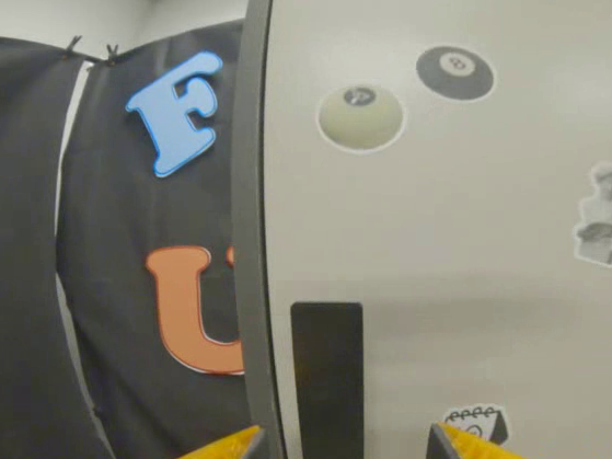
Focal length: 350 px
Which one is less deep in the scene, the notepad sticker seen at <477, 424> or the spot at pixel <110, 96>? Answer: notepad sticker seen at <477, 424>
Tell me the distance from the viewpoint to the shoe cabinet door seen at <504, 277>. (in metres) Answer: 0.171
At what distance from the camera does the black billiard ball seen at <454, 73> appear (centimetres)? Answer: 18.6
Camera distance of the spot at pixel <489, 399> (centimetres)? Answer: 16.4
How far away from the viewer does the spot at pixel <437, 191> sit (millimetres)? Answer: 183
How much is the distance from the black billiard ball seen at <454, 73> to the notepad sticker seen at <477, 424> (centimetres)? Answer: 25.0
